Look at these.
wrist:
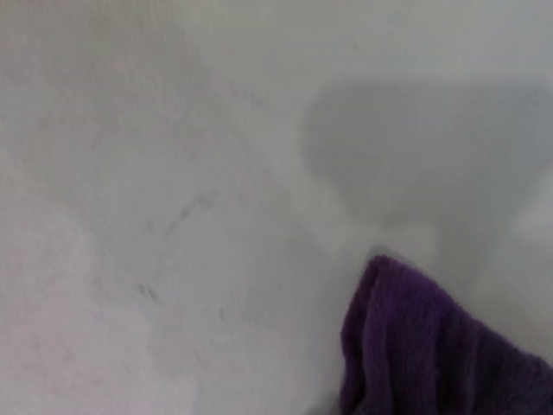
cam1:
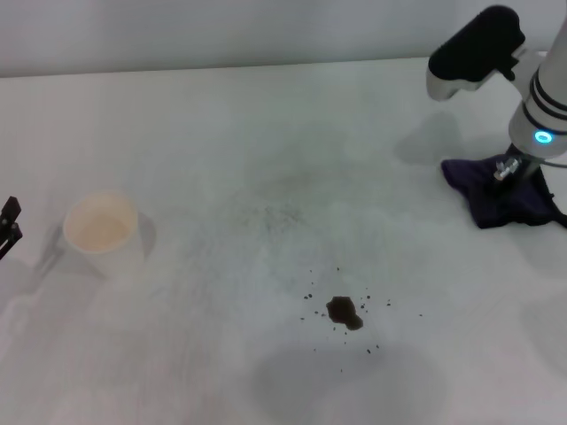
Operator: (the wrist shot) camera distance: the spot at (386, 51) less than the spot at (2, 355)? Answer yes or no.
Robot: no
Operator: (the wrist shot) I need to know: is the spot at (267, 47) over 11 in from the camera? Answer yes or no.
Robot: no
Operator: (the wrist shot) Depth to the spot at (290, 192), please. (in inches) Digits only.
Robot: 7.2
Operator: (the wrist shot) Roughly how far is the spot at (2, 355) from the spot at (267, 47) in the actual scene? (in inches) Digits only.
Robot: 5.1
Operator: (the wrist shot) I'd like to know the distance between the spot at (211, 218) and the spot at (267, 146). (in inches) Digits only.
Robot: 1.2
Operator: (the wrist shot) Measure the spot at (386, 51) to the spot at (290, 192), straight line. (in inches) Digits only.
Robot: 2.5
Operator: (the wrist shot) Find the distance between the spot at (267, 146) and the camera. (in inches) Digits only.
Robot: 7.1
